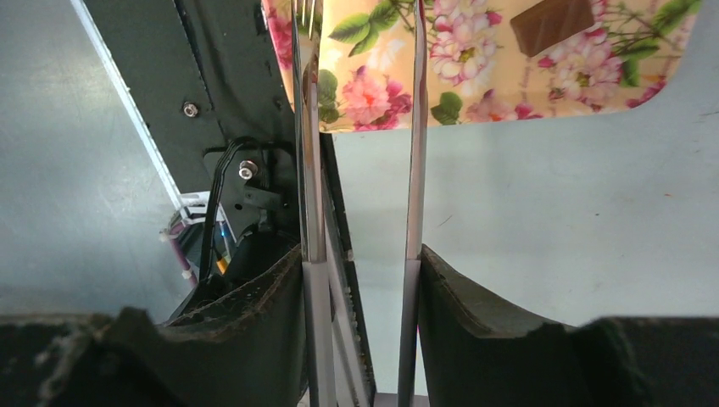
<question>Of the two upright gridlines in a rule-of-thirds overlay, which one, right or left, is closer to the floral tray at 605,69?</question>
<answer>right</answer>
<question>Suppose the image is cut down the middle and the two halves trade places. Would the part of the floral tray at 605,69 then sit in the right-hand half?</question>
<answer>no</answer>
